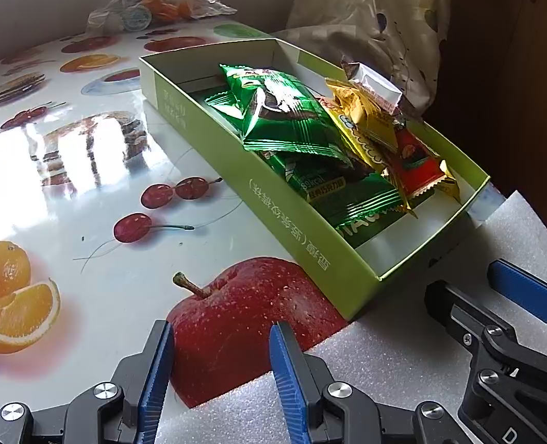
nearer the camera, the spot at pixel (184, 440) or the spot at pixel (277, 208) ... spot at pixel (184, 440)
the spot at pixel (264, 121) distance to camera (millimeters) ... 143
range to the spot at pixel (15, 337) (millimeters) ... 101
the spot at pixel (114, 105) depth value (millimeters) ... 236
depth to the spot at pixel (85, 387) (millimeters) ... 97
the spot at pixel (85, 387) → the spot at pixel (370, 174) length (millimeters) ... 165
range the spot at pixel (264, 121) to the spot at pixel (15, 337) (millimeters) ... 154
